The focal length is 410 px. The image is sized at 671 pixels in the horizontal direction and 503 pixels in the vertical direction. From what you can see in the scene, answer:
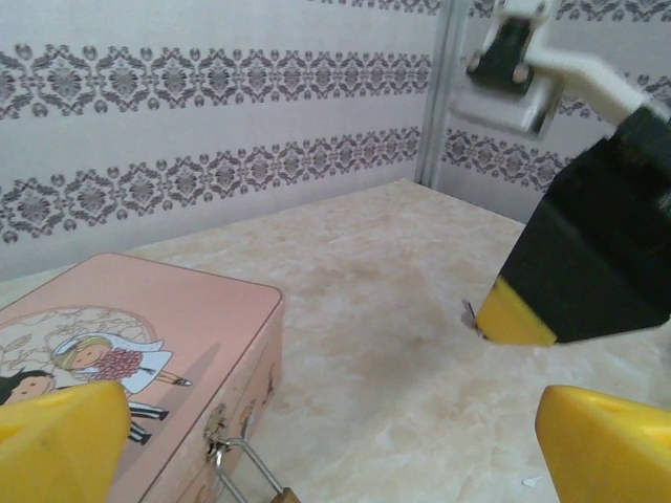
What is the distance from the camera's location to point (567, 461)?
0.084 meters

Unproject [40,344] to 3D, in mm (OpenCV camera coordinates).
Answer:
(-179, 55, 253)

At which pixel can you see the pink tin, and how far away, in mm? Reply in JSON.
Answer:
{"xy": [157, 346], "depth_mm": 259}

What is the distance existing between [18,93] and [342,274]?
396mm

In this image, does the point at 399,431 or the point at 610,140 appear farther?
the point at 399,431

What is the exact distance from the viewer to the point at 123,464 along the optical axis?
0.189 meters

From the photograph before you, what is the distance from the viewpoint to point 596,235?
0.148 m

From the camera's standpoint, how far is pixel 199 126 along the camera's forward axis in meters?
0.554

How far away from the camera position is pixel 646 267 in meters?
0.142

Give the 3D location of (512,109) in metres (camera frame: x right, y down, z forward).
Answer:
(0.074, -0.058, 0.164)

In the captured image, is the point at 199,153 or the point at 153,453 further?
the point at 199,153

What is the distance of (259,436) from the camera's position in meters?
0.304

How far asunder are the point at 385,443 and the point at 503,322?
6.76 inches

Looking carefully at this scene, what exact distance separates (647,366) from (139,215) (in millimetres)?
600

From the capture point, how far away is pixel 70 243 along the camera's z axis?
19.79 inches

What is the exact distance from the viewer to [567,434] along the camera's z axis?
8.4cm

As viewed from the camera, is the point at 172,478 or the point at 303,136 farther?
the point at 303,136

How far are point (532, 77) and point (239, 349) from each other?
0.699 ft
